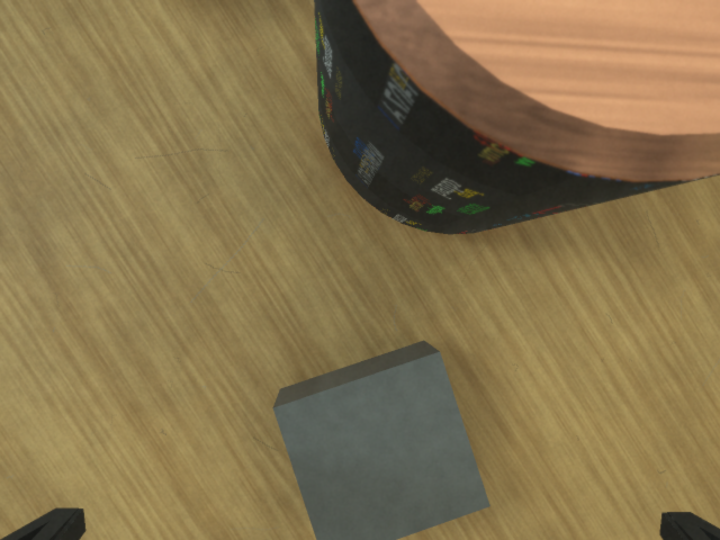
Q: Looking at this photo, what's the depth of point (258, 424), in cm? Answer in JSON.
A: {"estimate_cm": 17}
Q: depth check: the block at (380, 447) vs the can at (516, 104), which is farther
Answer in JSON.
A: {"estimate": "block"}
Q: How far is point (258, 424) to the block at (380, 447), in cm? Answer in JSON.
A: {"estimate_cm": 4}
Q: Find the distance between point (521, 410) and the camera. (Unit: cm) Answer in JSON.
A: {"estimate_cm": 17}
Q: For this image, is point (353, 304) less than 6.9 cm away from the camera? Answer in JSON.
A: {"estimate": false}
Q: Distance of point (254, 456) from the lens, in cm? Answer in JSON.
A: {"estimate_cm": 17}
